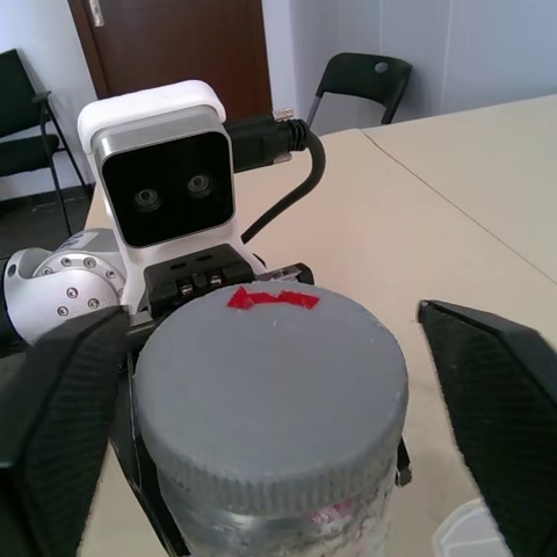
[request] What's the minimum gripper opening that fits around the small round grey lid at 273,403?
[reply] 1.8in wide.
